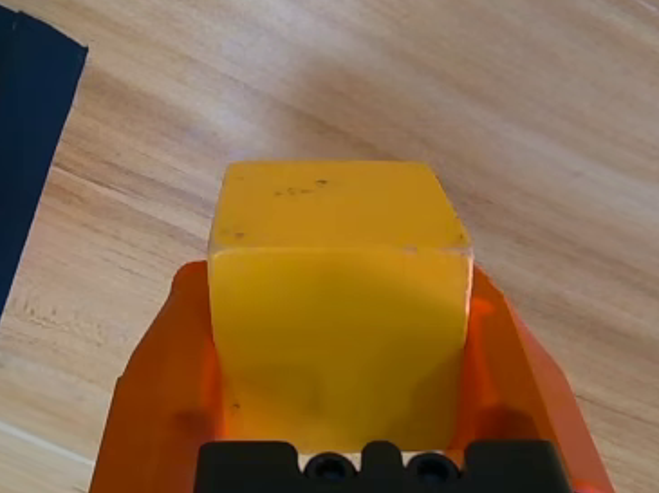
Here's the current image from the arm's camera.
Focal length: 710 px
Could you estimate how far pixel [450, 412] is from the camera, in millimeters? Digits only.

126

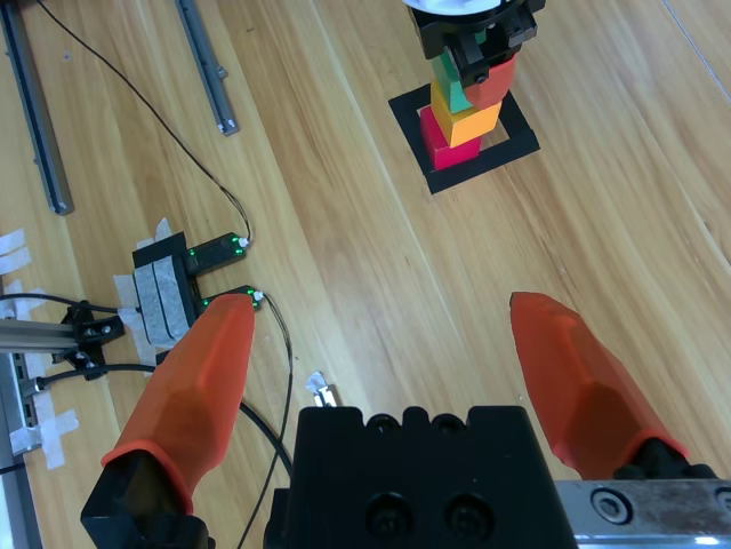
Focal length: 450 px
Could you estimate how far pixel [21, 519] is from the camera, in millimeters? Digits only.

406

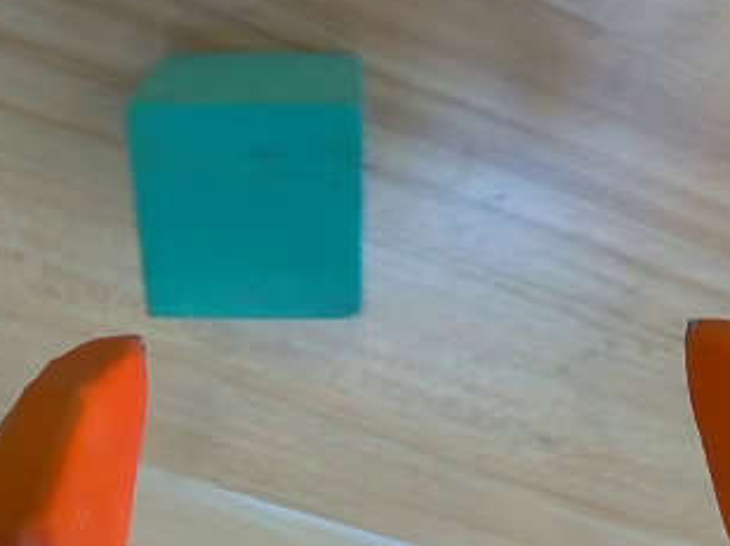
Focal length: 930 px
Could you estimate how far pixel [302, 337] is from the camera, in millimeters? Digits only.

220

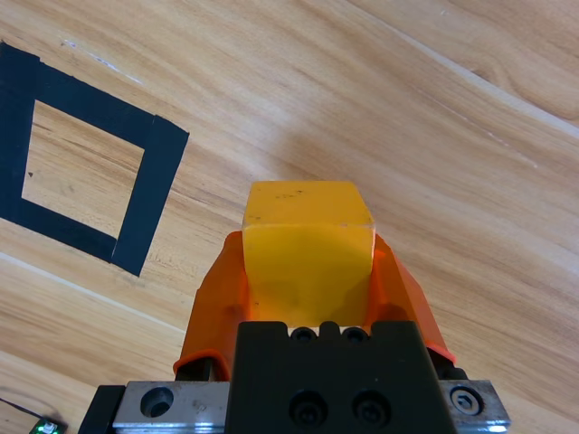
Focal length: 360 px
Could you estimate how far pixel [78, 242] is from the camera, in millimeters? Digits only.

223

